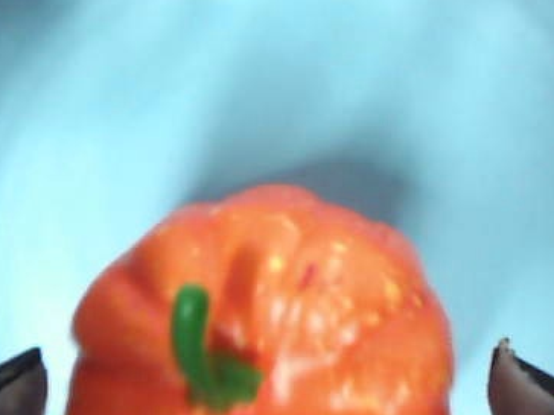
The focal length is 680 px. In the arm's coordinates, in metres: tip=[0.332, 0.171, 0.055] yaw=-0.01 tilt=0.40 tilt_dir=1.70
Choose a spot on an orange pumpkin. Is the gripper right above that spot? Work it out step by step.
Orange pumpkin: pixel (282, 414)
Where the gripper would land: (268, 366)
Offset right in the picture ≈ 0.003 m
Offset up in the picture ≈ -0.006 m
Picture right, in the arm's axes = (cos(yaw), sin(yaw)) = (cos(-0.01), sin(-0.01)) = (1.000, -0.010)
Picture up, in the arm's axes = (-sin(yaw), cos(yaw)) = (0.010, 1.000)
Move = offset right × picture right + offset up × picture up = 0.003 × (1.000, -0.010) + (-0.006) × (0.010, 1.000) = (0.003, -0.006) m
Goal = tip + move = (0.332, 0.171) + (0.003, -0.006) = (0.335, 0.165) m
Length of the move = √(0.003² + (-0.006)²) = 0.007 m
Lined up (within 0.02 m)? 0.007 < 0.02, so yes
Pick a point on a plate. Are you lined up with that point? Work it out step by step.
Plate: pixel (425, 46)
Where the gripper would land: (268, 366)
Offset right in the picture ≈ 0.035 m
Offset up in the picture ≈ 0.072 m
Picture right, in the arm's axes = (cos(yaw), sin(yaw)) = (cos(-0.01), sin(-0.01)) = (1.000, -0.010)
Picture up, in the arm's axes = (-sin(yaw), cos(yaw)) = (0.010, 1.000)
Move = offset right × picture right + offset up × picture up = 0.035 × (1.000, -0.010) + 0.072 × (0.010, 1.000) = (0.036, 0.072) m
Goal = tip + move = (0.332, 0.171) + (0.036, 0.072) = (0.368, 0.243) m
Length of the move = √(0.036² + 0.072²) = 0.080 m
Lined up (within 0.02 m)? 0.080 ≥ 0.02, so no
